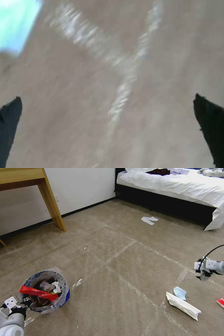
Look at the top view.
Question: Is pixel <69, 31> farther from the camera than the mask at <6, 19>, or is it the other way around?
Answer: Pixel <69, 31>.

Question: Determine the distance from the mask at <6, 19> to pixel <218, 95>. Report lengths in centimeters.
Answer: 97.3 centimetres.

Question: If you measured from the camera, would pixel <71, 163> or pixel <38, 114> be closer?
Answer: Pixel <38, 114>.

